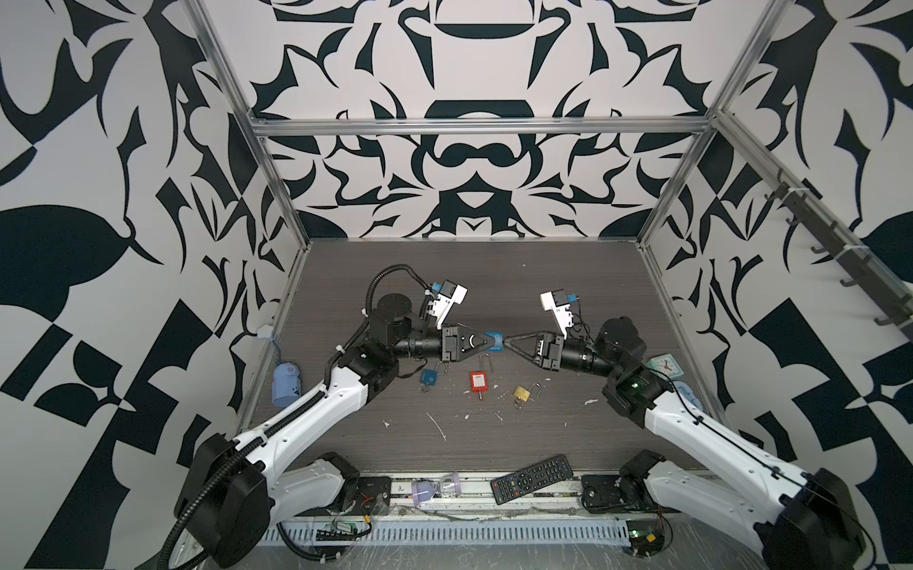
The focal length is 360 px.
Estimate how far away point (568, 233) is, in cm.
128.2
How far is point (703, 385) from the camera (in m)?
0.962
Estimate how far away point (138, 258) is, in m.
0.635
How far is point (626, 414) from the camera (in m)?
0.578
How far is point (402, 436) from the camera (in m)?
0.840
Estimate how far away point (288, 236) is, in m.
1.209
